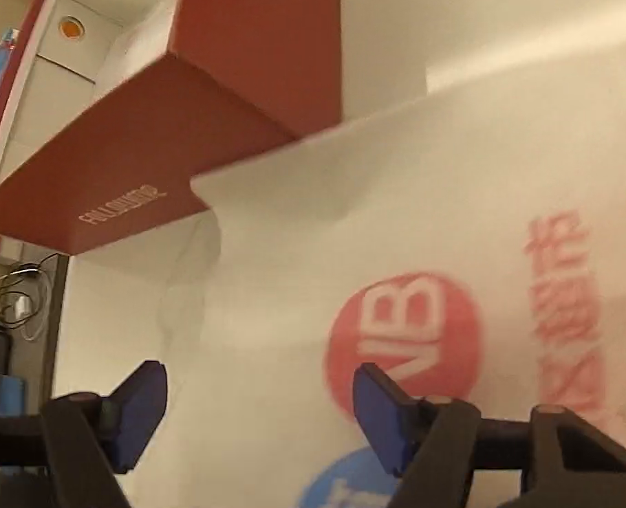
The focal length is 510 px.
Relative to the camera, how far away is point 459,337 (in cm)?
18.4

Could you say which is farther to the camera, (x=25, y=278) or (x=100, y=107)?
(x=25, y=278)

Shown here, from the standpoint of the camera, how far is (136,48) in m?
0.413

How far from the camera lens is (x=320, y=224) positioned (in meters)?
0.243

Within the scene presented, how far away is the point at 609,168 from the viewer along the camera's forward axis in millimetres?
162

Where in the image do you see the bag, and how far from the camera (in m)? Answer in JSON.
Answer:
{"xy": [495, 218], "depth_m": 0.187}

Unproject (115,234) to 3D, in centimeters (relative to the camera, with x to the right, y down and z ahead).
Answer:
(-14.1, -1.4, 34.9)

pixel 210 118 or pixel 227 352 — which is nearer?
pixel 210 118

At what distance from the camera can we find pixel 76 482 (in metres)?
0.062

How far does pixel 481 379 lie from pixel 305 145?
0.127 m

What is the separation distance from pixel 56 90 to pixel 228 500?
14.41 inches

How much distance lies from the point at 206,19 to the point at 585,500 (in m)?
0.192

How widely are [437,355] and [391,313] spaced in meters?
0.028

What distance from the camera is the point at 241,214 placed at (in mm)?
279

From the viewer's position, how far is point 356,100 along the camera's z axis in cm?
24.9

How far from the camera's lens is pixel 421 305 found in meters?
0.198

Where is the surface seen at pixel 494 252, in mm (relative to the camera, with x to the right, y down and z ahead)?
(68, -1, 184)

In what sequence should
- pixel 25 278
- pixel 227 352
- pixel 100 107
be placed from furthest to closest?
pixel 25 278 → pixel 227 352 → pixel 100 107
